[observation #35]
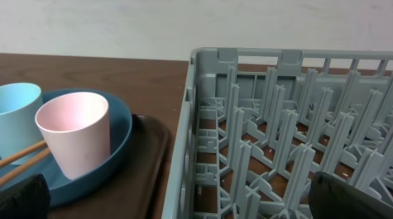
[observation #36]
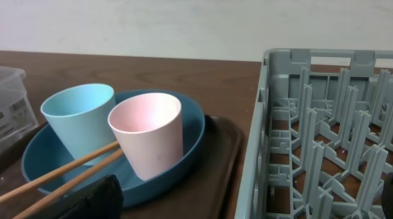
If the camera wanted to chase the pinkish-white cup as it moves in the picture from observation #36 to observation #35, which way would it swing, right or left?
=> left
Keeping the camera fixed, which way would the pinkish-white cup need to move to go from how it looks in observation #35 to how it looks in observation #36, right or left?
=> right
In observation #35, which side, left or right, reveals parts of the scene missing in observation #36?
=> right
